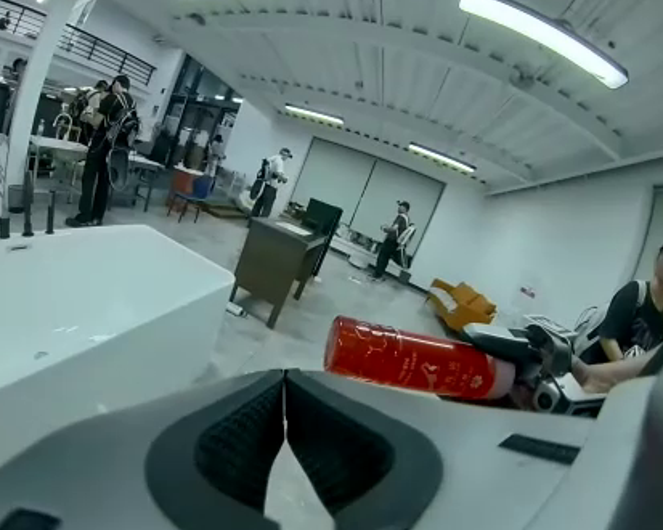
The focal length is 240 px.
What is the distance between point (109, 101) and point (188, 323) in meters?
2.473

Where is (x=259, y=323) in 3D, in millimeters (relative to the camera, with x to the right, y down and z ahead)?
(-556, 469, 1829)

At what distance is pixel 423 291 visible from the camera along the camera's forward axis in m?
5.338

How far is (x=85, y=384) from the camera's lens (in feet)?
1.261

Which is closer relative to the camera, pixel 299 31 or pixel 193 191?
pixel 299 31

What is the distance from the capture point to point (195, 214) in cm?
385.7

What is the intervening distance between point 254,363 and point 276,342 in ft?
1.052

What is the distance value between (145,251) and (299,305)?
1.669m

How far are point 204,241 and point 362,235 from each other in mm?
3604

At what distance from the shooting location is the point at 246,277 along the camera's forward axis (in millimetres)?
1781

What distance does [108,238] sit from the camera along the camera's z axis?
2.761 ft

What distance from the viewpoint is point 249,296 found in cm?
214.7

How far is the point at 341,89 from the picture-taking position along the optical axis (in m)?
3.418

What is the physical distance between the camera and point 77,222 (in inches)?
65.96

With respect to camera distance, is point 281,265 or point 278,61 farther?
point 278,61

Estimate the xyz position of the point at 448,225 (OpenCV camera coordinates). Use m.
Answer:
(2.591, -0.836, 5.250)

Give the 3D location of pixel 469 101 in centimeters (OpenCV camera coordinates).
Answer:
(176.4, -192.6, 253.5)

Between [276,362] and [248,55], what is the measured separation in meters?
4.226

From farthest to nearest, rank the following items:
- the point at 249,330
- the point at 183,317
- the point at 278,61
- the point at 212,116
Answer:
the point at 212,116, the point at 278,61, the point at 249,330, the point at 183,317

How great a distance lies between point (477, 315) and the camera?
3360 millimetres

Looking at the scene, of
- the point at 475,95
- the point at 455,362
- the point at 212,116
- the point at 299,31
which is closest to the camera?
the point at 455,362

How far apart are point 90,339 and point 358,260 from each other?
520.0 cm

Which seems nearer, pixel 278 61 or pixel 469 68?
pixel 469 68
